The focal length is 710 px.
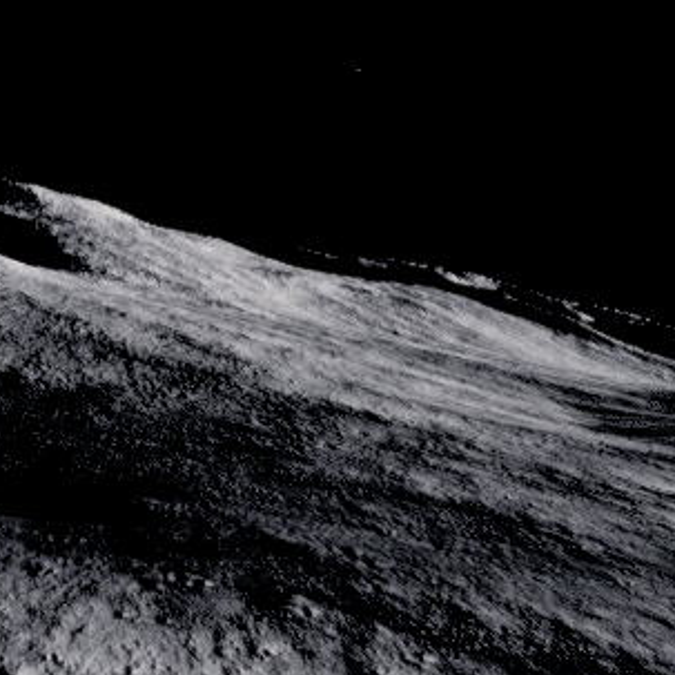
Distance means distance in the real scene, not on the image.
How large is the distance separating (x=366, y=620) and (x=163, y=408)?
133 ft

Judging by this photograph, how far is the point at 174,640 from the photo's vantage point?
20.6 m

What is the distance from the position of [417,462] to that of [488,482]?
18.5 ft

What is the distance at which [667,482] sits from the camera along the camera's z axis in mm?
59723

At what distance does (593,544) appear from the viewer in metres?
37.5

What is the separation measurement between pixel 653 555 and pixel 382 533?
1372 centimetres

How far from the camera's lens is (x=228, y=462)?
152ft

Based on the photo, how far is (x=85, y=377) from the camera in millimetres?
68996

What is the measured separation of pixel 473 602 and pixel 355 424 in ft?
127

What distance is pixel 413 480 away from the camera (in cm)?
4691

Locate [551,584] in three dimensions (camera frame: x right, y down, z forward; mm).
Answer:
(8807, 10576, 30400)

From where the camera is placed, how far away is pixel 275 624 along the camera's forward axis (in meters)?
22.7

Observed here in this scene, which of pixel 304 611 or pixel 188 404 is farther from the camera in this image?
pixel 188 404

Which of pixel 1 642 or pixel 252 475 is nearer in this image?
pixel 1 642

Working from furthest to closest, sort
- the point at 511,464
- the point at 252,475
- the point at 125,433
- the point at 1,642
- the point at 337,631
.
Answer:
the point at 511,464, the point at 125,433, the point at 252,475, the point at 337,631, the point at 1,642

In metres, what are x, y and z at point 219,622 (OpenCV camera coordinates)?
(-3.93, 9.47, 22.39)

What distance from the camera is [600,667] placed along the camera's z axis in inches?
895

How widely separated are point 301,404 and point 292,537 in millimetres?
39706

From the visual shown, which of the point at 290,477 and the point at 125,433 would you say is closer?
the point at 290,477

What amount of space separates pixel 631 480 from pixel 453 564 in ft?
105

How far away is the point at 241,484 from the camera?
41469 millimetres

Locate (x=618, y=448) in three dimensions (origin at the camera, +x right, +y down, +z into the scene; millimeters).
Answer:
(27891, 11844, 75374)

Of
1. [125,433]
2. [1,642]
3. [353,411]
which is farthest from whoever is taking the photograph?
[353,411]
